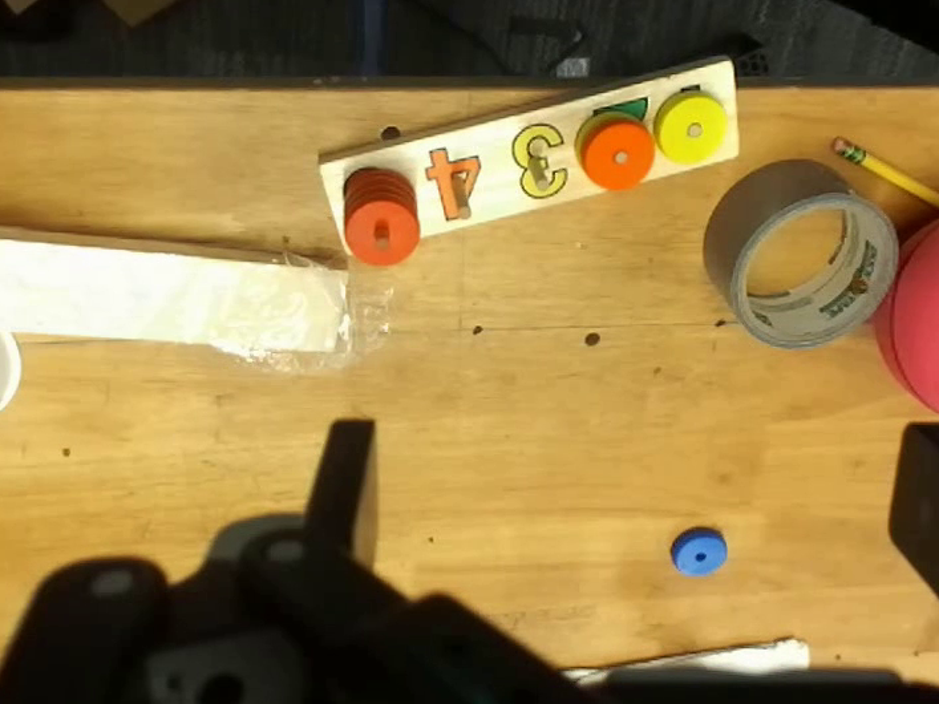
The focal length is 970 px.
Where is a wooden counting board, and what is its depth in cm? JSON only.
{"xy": [497, 170], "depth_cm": 50.7}
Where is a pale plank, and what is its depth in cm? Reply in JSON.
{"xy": [92, 278], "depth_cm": 49.4}
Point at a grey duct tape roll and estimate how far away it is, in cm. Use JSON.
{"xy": [798, 250], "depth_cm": 56.2}
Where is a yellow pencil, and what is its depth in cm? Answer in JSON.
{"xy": [894, 176], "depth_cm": 53.9}
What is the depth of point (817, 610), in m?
0.72
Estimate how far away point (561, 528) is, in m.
0.66
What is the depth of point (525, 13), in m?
1.41
